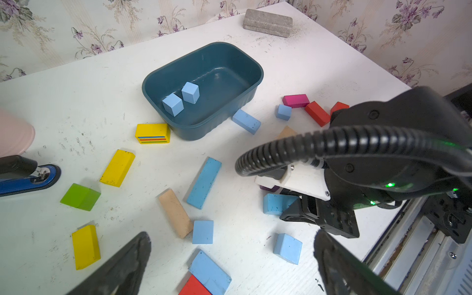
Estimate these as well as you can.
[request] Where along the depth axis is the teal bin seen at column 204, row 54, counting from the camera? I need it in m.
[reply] Depth: 0.406 meters.
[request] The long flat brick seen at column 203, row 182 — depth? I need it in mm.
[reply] Roughly 298 millimeters from the viewpoint.
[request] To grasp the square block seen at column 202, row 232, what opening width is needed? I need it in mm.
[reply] roughly 31 millimeters
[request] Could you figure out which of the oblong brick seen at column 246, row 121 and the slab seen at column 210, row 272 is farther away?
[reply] The oblong brick lies farther out.
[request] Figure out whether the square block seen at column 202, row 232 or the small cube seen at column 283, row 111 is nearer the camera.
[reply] The square block, by the look of it.
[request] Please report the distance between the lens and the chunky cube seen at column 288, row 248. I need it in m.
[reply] 0.248 meters, roughly.
